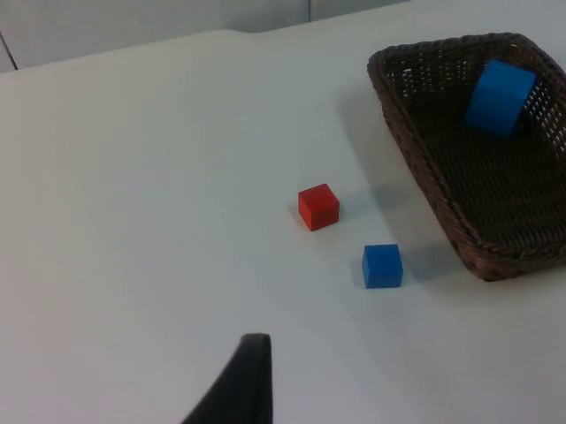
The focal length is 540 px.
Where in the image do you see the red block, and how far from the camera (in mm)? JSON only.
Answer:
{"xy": [318, 208], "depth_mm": 494}

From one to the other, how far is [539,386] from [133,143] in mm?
455

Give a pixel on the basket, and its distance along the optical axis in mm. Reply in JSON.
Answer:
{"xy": [424, 169], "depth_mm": 470}

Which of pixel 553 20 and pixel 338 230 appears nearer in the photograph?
pixel 338 230

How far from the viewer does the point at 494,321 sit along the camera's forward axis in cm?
44.7

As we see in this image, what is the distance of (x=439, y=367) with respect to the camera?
0.42 m

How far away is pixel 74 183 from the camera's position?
0.56m

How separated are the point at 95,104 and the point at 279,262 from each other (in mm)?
320

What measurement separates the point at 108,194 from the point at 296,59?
0.999 feet

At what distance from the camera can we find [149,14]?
2.289 feet

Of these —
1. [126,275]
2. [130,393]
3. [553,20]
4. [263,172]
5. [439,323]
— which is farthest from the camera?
[553,20]

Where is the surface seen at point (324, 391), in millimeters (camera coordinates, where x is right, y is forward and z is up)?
(28, 410, -128)

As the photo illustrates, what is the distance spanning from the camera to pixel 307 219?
508 millimetres

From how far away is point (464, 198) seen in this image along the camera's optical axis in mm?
522

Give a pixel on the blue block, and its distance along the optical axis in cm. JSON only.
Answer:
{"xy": [382, 266], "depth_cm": 45.1}

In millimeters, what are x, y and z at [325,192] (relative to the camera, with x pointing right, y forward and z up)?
(37, 507, 28)

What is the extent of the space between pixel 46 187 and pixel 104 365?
0.720 ft

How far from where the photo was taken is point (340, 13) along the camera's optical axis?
79.4cm

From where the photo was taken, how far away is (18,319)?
455 millimetres
